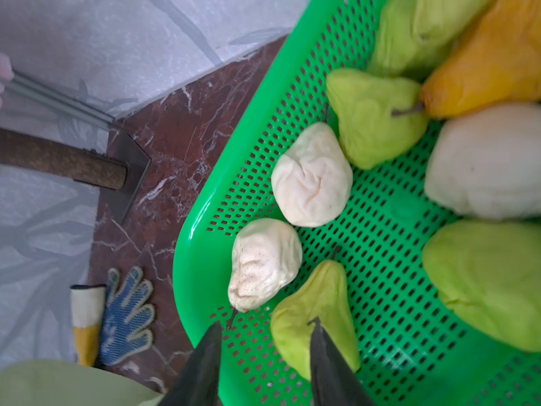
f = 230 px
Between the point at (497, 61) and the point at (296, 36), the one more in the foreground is the point at (497, 61).
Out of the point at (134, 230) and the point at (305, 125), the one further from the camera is the point at (134, 230).
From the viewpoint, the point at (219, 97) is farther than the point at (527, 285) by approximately 25.5 cm.
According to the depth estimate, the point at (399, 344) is 19.6 cm from the camera.
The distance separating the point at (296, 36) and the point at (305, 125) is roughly 7.0 cm.
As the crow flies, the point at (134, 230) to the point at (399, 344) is 44.9 cm.
